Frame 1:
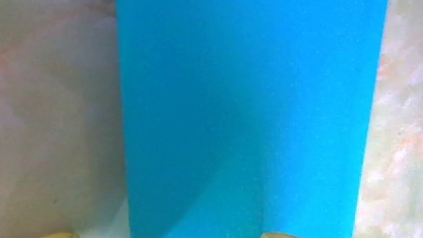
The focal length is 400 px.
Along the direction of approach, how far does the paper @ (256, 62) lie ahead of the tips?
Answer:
About 2.6 cm along the axis.
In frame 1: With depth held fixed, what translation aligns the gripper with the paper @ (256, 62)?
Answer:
2.2 cm to the right and 3.1 cm up to line up with the paper @ (256, 62).
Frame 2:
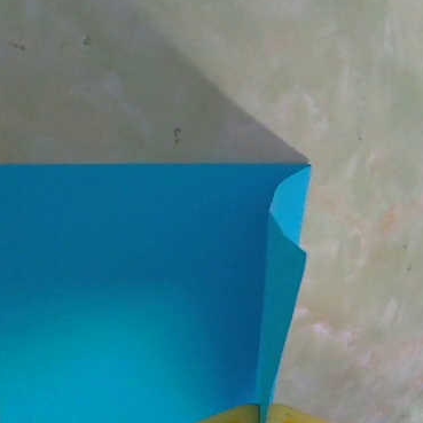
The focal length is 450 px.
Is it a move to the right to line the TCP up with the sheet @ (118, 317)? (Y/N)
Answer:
N
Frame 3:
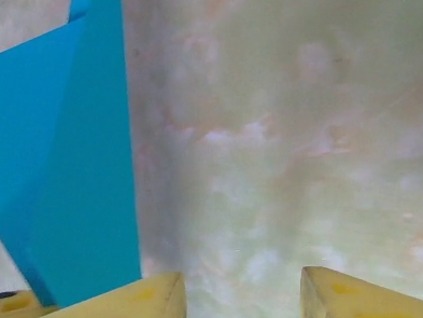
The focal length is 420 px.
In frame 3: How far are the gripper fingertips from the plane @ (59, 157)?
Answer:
approx 9.0 cm
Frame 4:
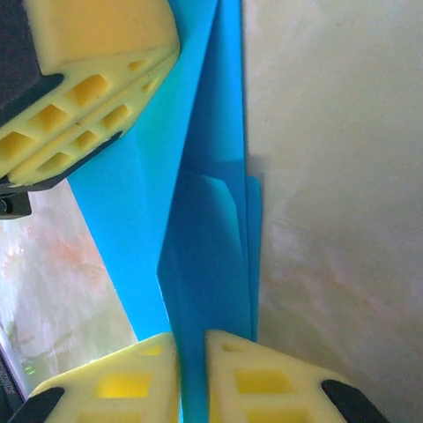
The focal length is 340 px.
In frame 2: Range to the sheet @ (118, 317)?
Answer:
Around 11.4 cm.
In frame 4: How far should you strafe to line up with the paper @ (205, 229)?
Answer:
0.4 cm to the right.
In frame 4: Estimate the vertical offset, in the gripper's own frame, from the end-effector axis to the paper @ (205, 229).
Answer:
2.9 cm up in the wrist view.
